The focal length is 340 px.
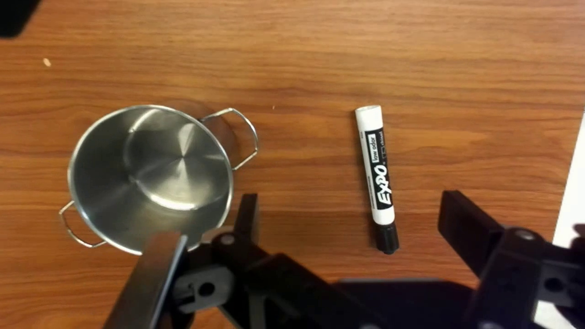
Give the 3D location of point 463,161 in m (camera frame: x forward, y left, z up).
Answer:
(0.278, -0.141, 0.003)

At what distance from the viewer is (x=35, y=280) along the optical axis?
296 mm

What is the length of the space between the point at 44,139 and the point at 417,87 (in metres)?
0.293

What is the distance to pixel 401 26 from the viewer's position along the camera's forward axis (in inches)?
9.76

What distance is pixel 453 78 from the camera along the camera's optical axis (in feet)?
0.850

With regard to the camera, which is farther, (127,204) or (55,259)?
(55,259)

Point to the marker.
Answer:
(377,178)

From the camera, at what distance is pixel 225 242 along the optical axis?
0.109m

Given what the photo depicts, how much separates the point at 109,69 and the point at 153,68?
33mm

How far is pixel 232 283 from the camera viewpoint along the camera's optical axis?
0.341 ft

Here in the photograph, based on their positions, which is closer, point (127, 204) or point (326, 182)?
point (127, 204)

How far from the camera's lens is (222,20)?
0.799 feet

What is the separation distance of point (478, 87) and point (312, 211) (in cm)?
16.4

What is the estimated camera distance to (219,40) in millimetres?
247

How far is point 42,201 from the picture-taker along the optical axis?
0.276 m

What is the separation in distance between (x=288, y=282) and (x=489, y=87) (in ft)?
0.825

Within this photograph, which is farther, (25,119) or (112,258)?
(112,258)

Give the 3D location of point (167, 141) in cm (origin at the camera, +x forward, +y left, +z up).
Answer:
(26.5, 9.9, 1.9)
